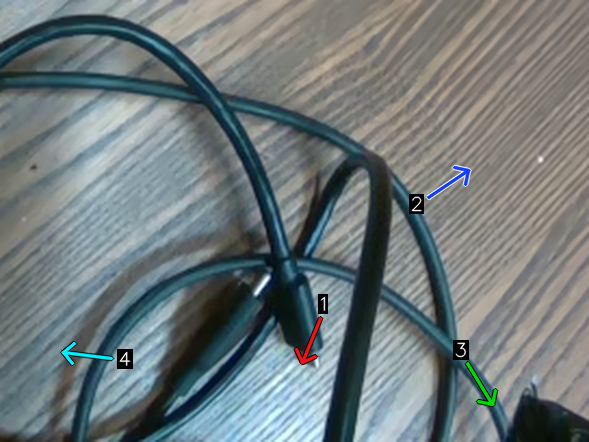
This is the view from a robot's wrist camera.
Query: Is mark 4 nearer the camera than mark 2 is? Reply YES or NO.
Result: YES
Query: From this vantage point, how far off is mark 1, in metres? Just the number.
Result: 0.215
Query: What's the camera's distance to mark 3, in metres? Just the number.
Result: 0.244
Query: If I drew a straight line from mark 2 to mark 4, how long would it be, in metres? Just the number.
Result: 0.135
